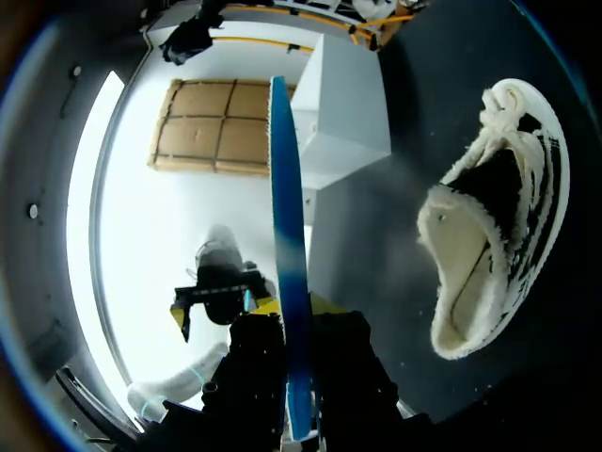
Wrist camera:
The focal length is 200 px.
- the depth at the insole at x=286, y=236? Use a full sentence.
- Measured from the camera, the insole at x=286, y=236 is 0.073 m away.
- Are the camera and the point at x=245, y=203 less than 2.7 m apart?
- yes
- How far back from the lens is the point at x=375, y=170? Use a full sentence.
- The camera depth at the point at x=375, y=170 is 0.354 m.
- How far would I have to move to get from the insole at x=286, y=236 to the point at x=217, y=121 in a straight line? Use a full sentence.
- The straight-line distance between the insole at x=286, y=236 and the point at x=217, y=121 is 1.526 m.
